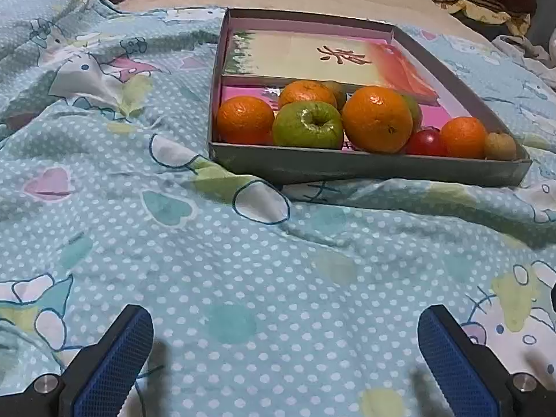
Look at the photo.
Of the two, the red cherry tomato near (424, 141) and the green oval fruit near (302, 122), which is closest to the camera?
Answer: the green oval fruit
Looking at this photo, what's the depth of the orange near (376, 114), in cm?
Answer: roughly 18.0 centimeters
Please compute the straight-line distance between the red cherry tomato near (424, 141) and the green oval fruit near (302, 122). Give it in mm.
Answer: roughly 87 millimeters
